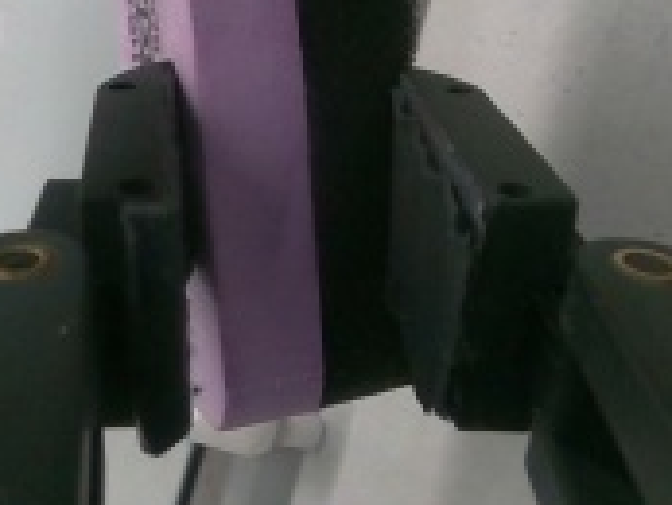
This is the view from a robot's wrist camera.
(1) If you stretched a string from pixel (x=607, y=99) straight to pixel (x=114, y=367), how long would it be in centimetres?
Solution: 12.7
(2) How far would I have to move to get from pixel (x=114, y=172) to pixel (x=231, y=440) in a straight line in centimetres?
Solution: 11.3
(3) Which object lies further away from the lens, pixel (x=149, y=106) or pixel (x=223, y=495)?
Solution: pixel (x=223, y=495)
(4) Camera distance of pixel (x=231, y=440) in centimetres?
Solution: 18.4
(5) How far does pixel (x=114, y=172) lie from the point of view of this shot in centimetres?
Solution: 8.2
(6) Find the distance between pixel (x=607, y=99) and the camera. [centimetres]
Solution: 17.6
